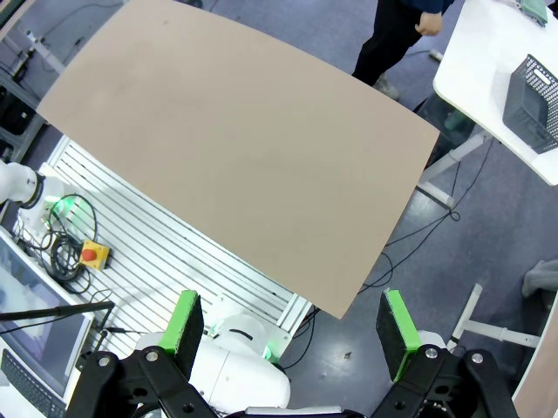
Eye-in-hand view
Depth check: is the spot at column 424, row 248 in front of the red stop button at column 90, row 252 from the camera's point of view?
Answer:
No.
